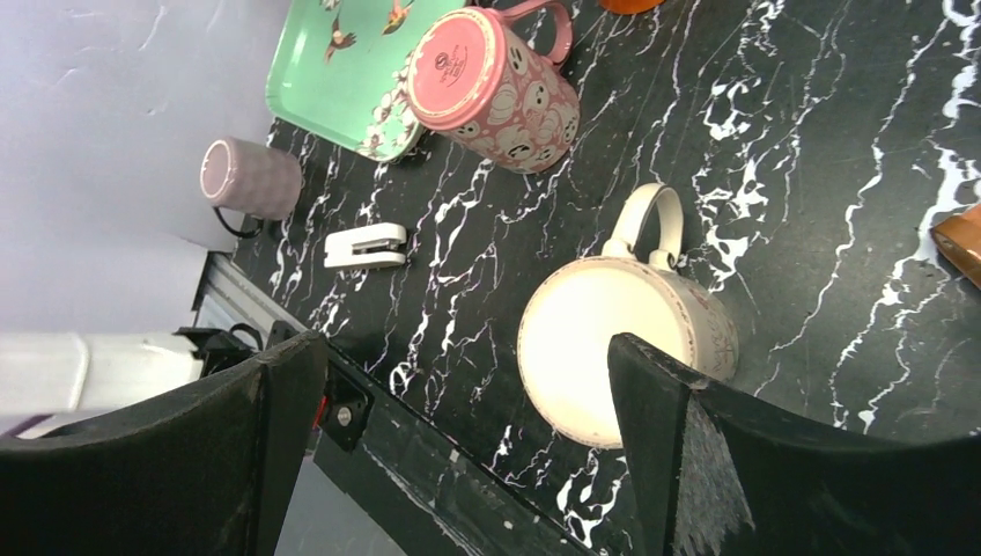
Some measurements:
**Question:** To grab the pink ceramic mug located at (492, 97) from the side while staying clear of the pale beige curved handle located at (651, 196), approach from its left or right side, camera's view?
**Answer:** Left

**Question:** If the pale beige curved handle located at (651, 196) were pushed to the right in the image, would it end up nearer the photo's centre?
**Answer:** No

